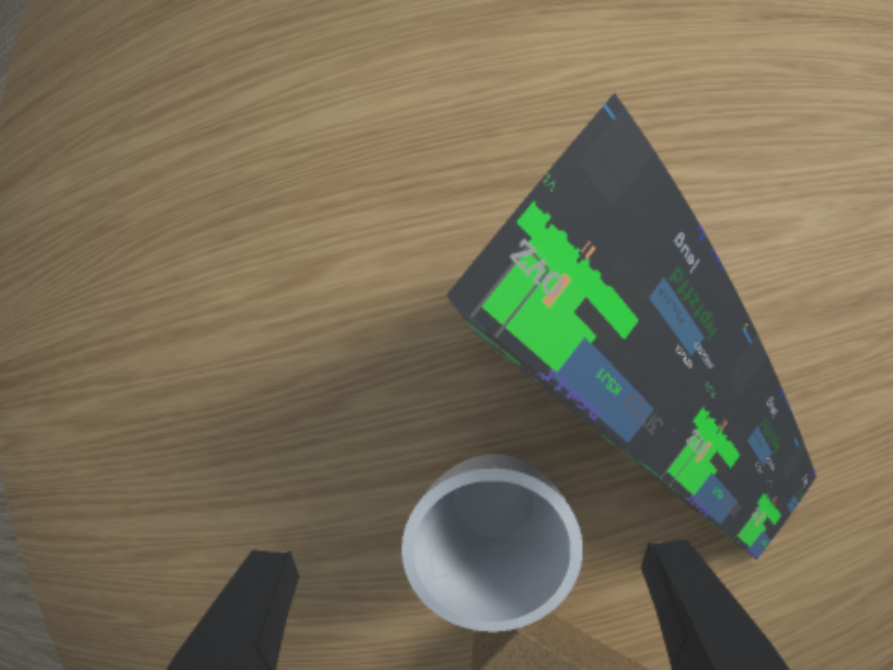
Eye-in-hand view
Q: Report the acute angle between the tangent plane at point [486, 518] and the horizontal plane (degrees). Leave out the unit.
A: 0
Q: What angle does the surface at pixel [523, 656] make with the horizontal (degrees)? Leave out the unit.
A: 0
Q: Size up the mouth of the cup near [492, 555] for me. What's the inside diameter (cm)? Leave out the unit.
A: 4
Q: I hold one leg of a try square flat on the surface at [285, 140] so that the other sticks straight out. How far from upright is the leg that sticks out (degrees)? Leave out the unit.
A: 0
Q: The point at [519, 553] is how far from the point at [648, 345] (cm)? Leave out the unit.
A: 10
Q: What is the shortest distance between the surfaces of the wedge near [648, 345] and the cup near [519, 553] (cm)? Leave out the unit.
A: 2
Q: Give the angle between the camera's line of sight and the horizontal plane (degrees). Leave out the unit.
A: 83
